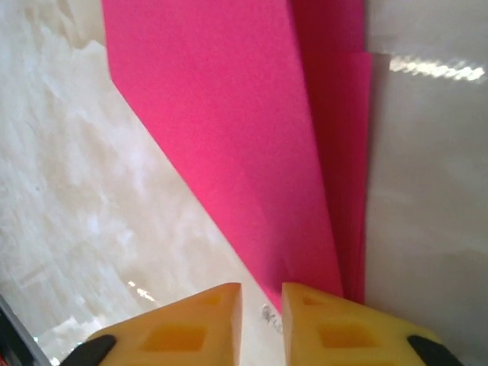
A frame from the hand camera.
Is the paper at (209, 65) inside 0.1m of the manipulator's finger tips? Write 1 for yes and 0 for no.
1
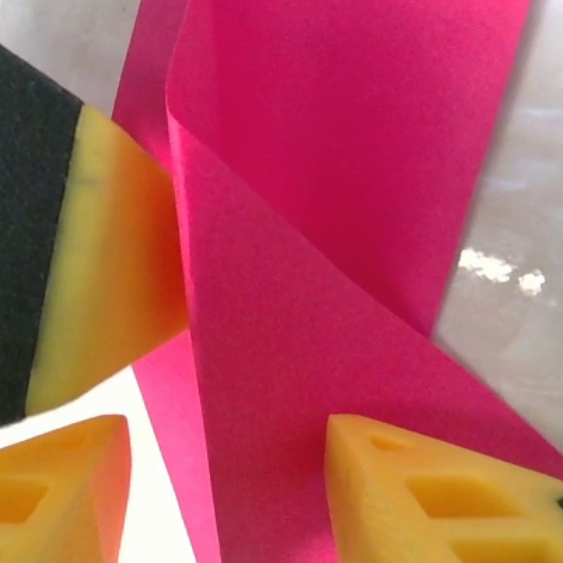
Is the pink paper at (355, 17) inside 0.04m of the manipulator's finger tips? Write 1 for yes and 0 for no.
0
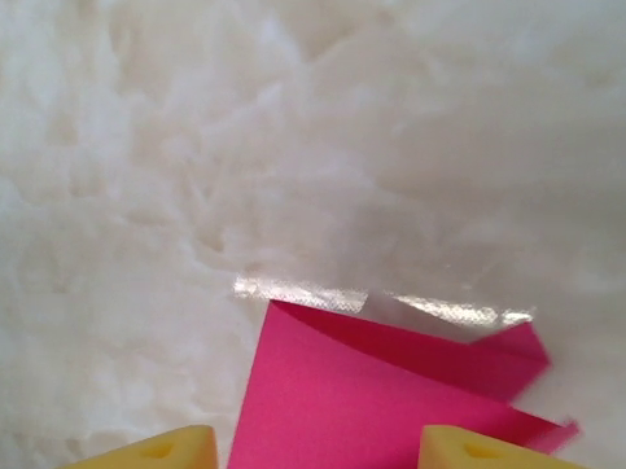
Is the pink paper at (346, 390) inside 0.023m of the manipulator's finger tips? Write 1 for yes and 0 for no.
0
